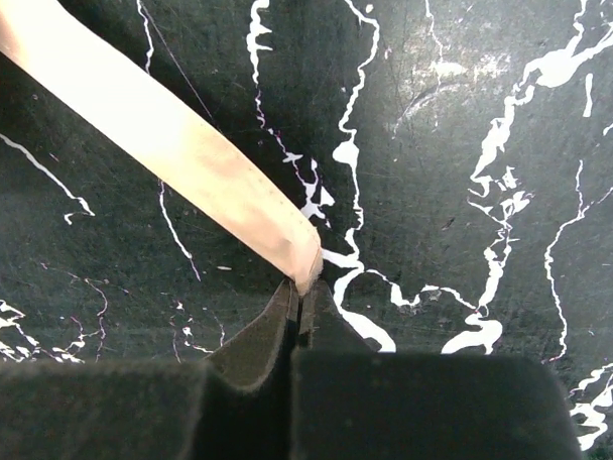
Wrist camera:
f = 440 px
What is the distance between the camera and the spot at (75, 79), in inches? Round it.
4in
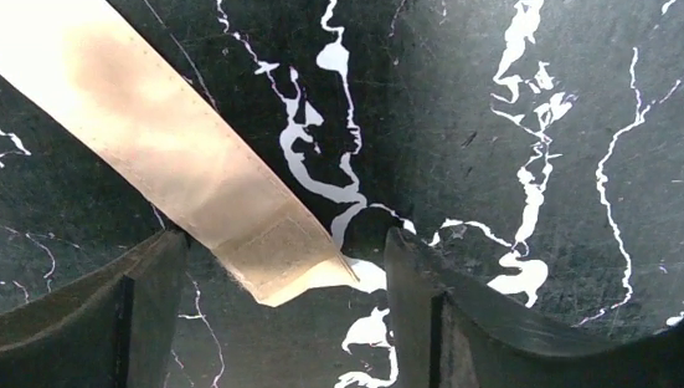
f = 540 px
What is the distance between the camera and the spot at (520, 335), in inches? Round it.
3in
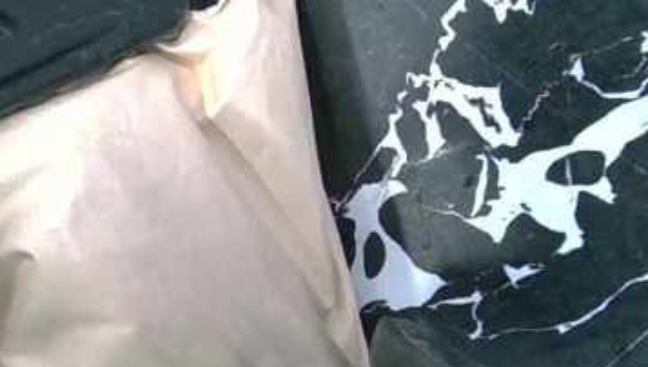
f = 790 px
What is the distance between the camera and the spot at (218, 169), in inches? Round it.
5in
